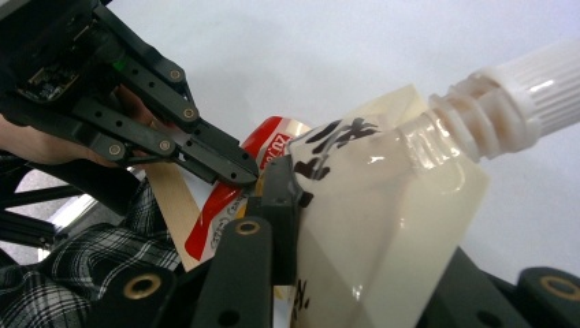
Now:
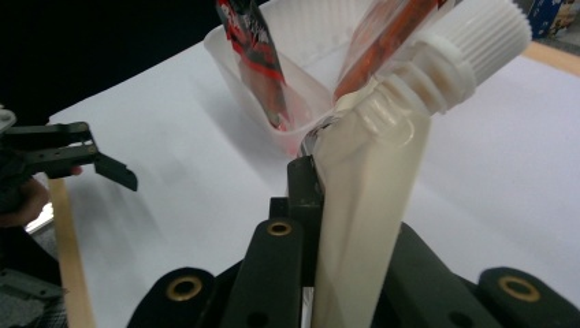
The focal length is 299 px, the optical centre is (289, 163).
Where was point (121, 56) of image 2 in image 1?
out of view
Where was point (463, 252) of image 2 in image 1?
out of view
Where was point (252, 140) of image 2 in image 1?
out of view
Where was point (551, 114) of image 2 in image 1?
out of view
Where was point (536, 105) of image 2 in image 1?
out of view
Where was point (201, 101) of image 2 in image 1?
out of view
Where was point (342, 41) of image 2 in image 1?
out of view
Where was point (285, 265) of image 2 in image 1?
on the gripper
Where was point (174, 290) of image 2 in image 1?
on the gripper
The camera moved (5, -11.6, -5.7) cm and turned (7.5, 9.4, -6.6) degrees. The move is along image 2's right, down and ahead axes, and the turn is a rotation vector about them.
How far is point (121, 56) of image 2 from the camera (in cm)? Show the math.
In image 1: out of view, so can't triangulate
Depth ≈ 83.3 cm
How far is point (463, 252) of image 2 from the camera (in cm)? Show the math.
In image 1: out of view, so can't triangulate
Depth ≈ 22.5 cm
